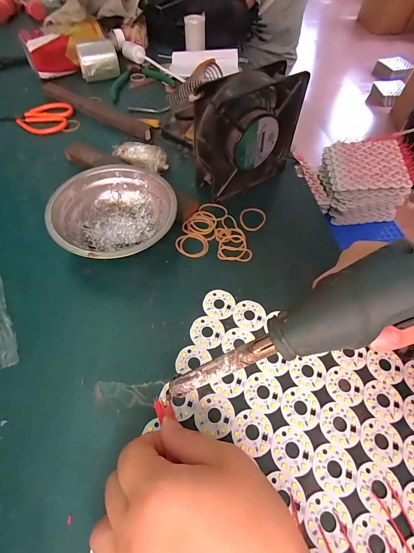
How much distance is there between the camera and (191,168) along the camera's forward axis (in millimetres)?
389

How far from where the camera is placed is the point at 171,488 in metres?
0.137

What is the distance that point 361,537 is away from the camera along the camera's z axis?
0.587 ft

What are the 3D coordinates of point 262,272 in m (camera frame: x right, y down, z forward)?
(0.059, -0.004, 0.290)

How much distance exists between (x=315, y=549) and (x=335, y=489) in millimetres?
37

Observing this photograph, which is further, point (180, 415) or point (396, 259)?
point (180, 415)

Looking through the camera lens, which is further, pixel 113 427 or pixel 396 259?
pixel 113 427

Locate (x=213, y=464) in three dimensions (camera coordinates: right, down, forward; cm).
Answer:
(0.4, 10.5, 15.4)

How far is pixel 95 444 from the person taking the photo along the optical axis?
20.3cm

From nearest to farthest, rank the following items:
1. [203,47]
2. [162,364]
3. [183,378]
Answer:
[183,378]
[162,364]
[203,47]

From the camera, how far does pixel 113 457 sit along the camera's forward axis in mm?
197

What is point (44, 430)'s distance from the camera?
0.679 feet

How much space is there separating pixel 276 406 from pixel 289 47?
1149 millimetres

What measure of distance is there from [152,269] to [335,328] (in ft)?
0.646

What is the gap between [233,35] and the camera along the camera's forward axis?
670 millimetres

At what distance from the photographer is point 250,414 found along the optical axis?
0.217 meters

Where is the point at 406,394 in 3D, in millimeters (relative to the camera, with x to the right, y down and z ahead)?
(166, 97, 228)

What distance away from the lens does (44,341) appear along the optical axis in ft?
0.792

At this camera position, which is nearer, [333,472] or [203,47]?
[333,472]

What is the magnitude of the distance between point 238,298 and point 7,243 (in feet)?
0.850

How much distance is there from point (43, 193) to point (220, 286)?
0.850ft

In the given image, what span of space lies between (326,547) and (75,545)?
159 mm

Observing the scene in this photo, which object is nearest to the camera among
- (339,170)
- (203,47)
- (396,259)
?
(396,259)
